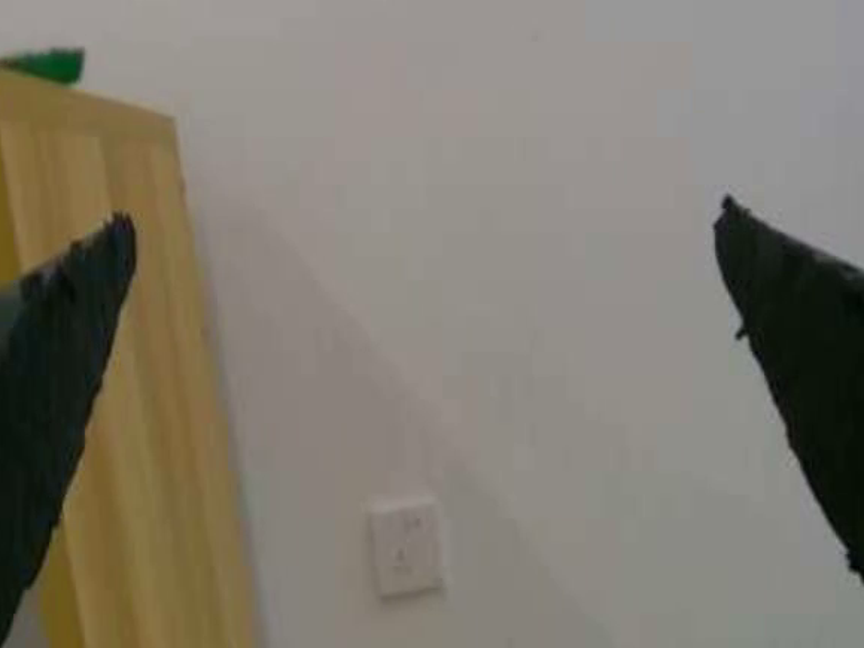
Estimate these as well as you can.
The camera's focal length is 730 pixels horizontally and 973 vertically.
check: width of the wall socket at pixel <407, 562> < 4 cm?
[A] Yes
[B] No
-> [B] No
